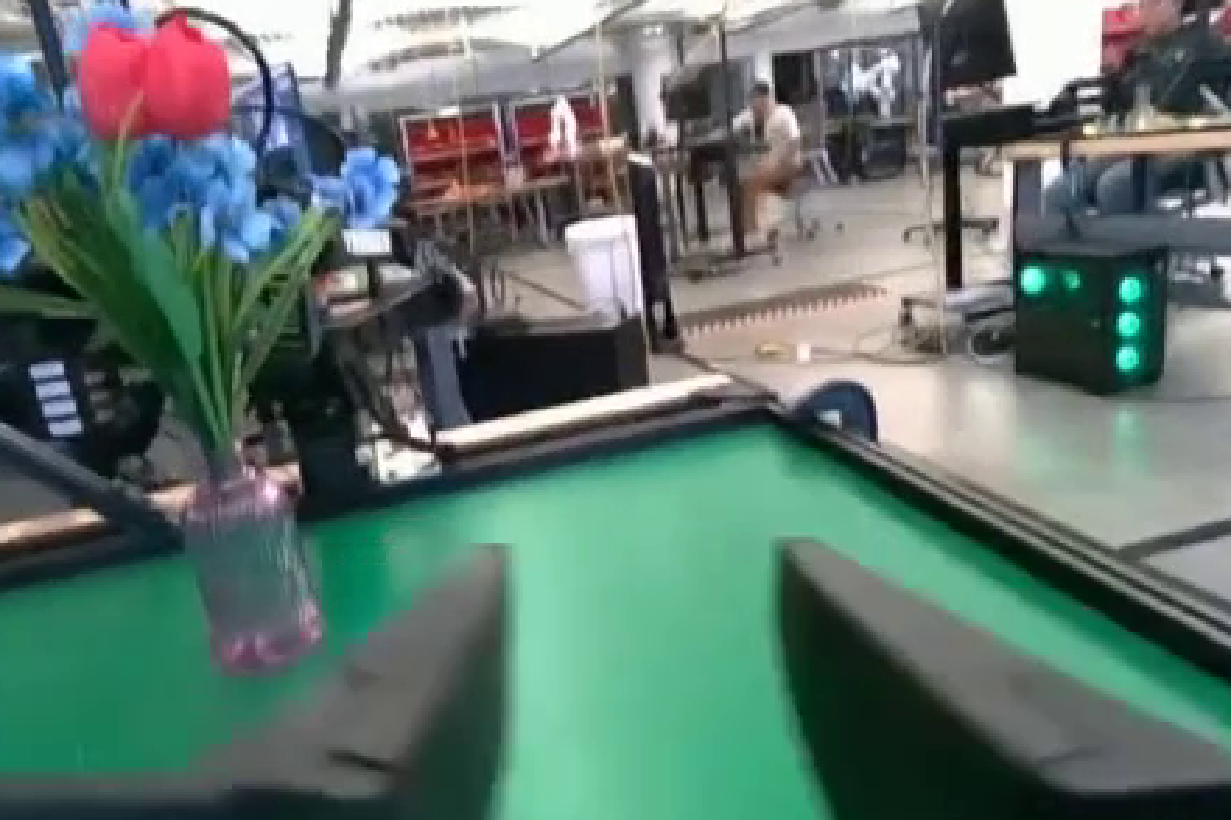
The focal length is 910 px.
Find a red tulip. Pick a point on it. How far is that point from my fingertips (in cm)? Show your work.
Where the fingertips would meet: pixel (630, 591), depth ≈ 10.9 cm
Red tulip: pixel (188, 90), depth ≈ 44.2 cm
Ahead = object depth - fingertip depth = 44.2 - 10.9 = 33.3 cm
Right of the fingertips ≈ -18.4 cm
Down from the fingertips ≈ -18.8 cm
Total distance = sqrt(ahead^2 + right^2 + down^2) = sqrt(33.3^2 + (-18.4)^2 + (-18.8)^2) = 42.4 cm
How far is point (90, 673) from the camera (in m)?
0.545
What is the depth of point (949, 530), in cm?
54.5
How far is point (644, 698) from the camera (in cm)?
42.9
